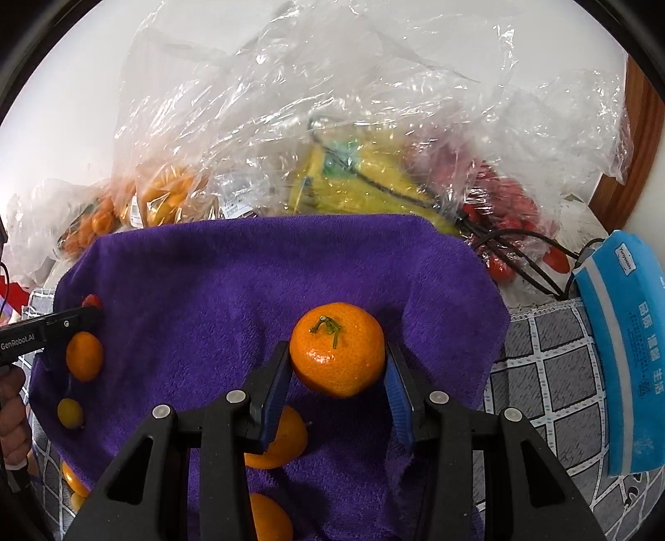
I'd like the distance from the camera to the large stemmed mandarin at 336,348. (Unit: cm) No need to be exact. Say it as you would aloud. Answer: Ten centimetres.
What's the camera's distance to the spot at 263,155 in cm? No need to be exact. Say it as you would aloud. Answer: Eighteen centimetres.
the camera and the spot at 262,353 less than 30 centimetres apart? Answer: Yep.
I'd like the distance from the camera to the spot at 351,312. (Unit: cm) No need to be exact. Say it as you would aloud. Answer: Eleven centimetres.
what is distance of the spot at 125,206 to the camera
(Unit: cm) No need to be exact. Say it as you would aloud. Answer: Twenty-five centimetres.
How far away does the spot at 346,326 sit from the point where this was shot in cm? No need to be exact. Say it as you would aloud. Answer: Ten centimetres.
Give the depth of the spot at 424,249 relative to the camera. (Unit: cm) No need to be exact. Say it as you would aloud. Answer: Thirteen centimetres.
